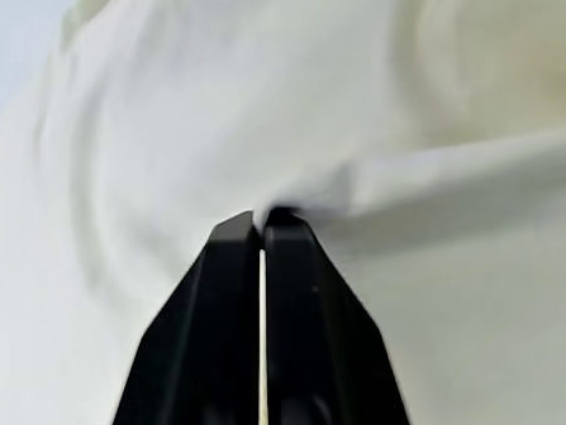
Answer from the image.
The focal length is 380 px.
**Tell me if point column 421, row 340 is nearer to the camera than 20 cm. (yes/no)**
Yes.

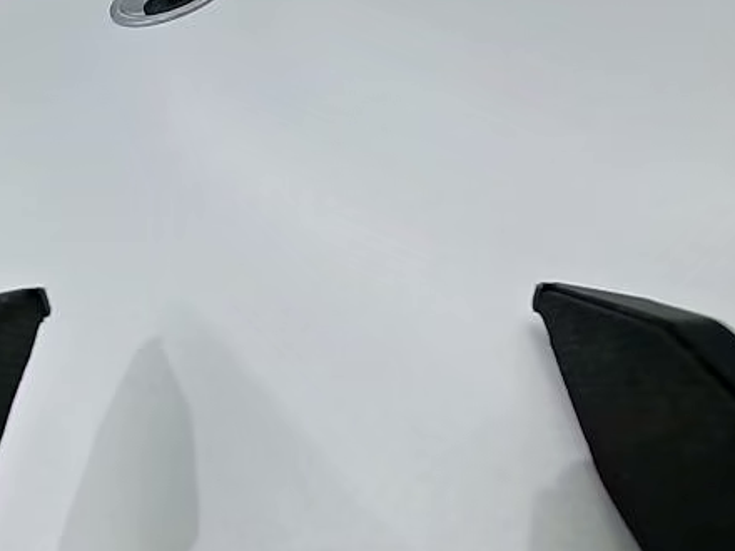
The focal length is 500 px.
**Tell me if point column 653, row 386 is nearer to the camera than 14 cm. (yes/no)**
Yes.

